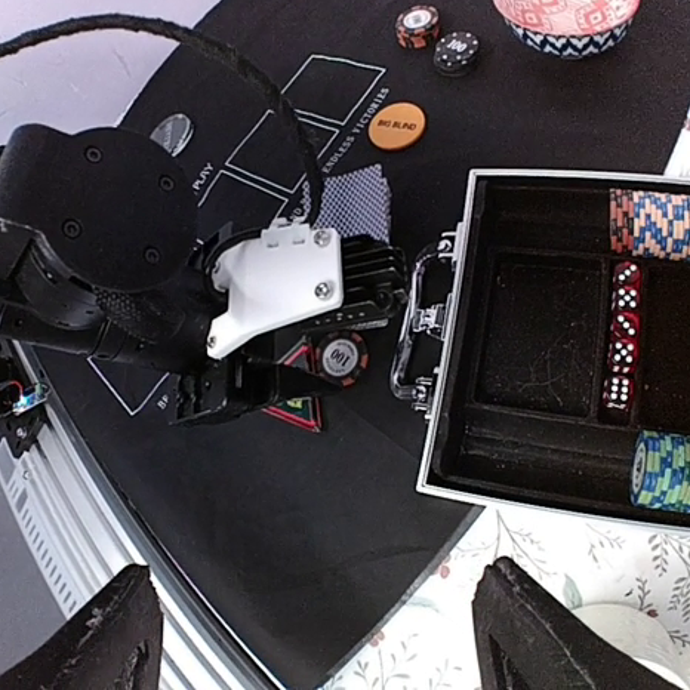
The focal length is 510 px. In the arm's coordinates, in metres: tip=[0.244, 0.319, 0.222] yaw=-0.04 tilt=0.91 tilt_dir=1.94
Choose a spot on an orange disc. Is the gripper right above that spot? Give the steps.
Orange disc: at (399, 126)
Going straight down, the gripper lands at: (480, 536)
Error right in the image ~ -0.020 m
Error up in the image ~ 0.308 m
Image right, in the arm's axes = (cos(yaw), sin(yaw)) = (cos(-0.04), sin(-0.04)) = (0.999, -0.040)
Image up, in the arm's axes = (-sin(yaw), cos(yaw)) = (0.040, 0.999)
Move = error right * image right + error up * image up = -0.020 * (0.999, -0.040) + 0.308 * (0.040, 0.999) = (-0.008, 0.308) m
Goal = tip + move = (0.244, 0.319) + (-0.008, 0.308) = (0.236, 0.627) m
Length of the move = sqrt((-0.008)**2 + 0.308**2) = 0.308 m
Lined up (within 0.02 m)? 0.308 >= 0.02, so no
